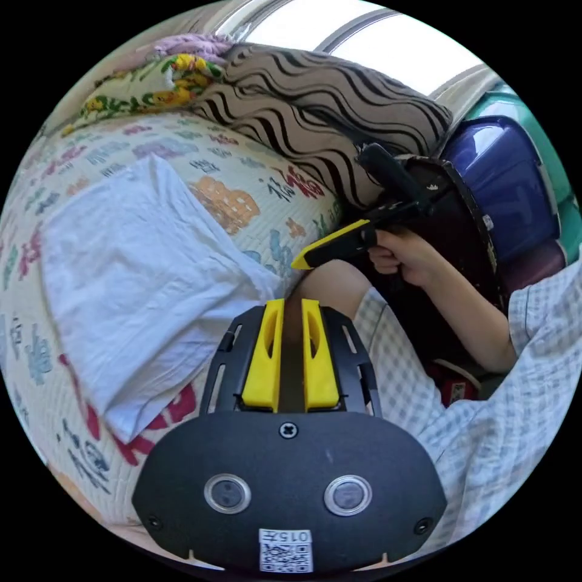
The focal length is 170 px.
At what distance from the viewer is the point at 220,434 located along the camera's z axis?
4.2cm

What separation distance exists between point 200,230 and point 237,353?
197 millimetres

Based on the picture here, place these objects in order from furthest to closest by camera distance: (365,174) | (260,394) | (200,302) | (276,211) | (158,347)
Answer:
1. (365,174)
2. (276,211)
3. (200,302)
4. (158,347)
5. (260,394)

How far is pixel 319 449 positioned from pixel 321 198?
1.812ft

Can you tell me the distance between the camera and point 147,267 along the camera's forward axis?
0.499 feet

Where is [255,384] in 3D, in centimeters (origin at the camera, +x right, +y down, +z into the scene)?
(-1.6, 3.7, 6.6)

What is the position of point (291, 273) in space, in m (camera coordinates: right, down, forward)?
(0.000, -0.042, 0.291)

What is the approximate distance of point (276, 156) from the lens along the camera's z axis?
47.1 centimetres

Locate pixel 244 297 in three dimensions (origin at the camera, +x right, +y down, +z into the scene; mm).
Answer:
(-60, 1, 209)

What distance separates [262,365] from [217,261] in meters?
0.17

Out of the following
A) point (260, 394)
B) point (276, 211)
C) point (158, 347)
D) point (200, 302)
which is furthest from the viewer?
point (276, 211)

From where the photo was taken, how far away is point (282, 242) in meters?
0.30

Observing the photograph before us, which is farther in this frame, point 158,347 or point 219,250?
point 219,250

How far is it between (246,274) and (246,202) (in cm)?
16.9

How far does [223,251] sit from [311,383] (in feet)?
0.66

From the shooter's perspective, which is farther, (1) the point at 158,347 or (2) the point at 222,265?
(2) the point at 222,265

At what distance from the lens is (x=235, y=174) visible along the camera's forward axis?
0.31m

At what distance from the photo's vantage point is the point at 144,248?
0.492ft

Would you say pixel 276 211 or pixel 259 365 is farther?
pixel 276 211

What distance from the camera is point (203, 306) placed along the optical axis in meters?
0.18

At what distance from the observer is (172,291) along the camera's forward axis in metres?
0.16

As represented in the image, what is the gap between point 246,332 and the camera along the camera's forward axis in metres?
0.09

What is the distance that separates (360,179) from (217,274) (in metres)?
0.54
